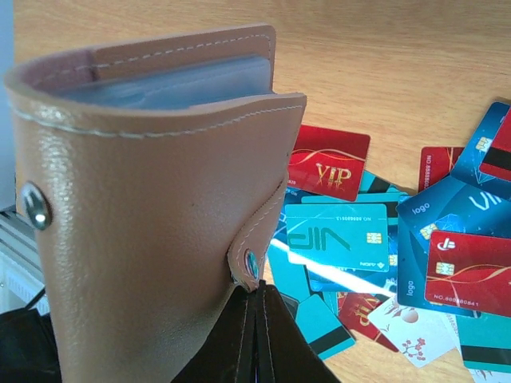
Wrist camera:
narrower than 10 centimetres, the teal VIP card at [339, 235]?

yes

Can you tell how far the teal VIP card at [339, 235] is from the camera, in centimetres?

I'd estimate 25.9 centimetres.

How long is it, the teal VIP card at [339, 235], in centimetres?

around 8.4 centimetres

